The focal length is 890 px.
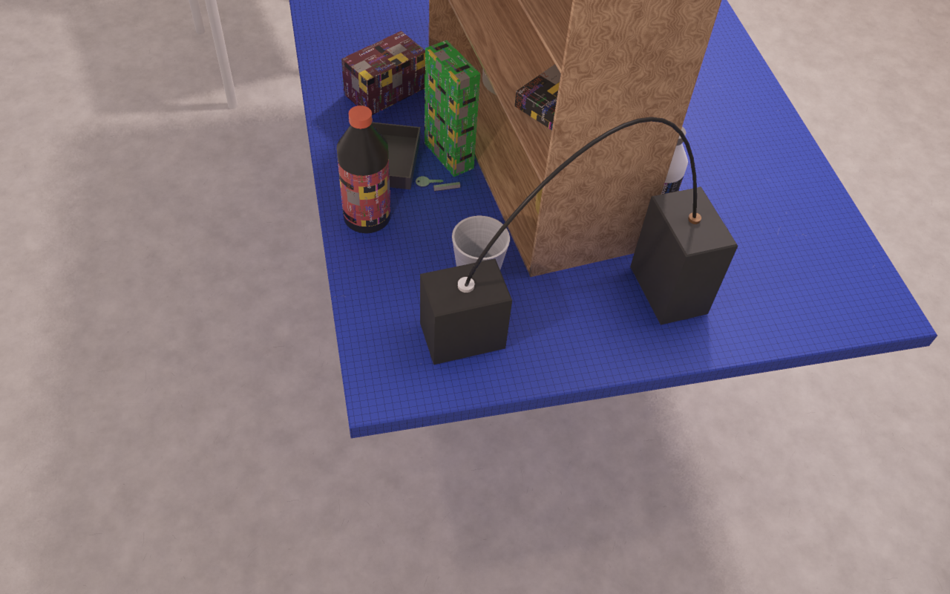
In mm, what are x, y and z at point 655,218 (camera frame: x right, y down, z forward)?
(237, -103, 1165)

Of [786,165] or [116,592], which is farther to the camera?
[116,592]

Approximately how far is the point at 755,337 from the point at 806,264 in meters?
0.167

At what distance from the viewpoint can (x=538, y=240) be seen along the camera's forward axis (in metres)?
1.201

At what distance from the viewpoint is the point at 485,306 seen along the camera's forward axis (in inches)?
42.95

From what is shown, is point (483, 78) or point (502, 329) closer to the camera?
point (502, 329)

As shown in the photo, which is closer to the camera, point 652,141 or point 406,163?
point 652,141

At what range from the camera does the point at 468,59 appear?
5.055 feet

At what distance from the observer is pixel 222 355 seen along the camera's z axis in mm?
2092

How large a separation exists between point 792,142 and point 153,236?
1.597 metres

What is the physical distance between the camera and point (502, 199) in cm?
134.4

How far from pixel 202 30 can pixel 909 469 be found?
235.5 centimetres

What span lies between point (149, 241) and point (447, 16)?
117.1 cm

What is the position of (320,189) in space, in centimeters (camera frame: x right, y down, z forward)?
(-23.4, -16.2, 134.3)

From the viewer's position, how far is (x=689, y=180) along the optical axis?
1396 millimetres

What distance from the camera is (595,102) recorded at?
1.026m

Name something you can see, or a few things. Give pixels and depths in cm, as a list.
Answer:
- bottle (364,174): 119.9 cm

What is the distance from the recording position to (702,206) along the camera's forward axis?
1156 mm
